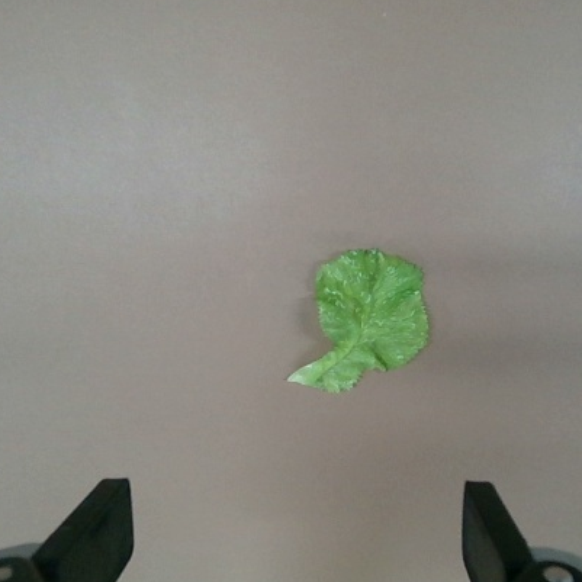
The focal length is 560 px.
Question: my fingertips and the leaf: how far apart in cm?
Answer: 40.5 centimetres

